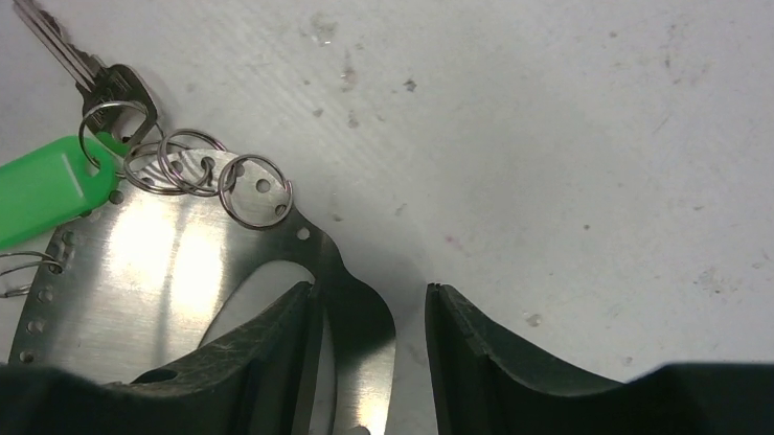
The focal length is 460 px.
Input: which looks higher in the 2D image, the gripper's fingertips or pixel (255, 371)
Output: The gripper's fingertips are higher in the 2D image.
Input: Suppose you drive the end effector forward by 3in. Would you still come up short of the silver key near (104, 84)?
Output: No
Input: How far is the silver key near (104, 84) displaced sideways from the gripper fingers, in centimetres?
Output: Just about 7.9cm to the left.
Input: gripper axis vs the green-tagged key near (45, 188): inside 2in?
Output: No
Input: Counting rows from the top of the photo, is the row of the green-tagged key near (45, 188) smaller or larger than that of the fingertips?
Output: The row number is smaller for the green-tagged key near (45, 188).
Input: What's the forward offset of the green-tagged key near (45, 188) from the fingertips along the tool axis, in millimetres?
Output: It's 10mm.
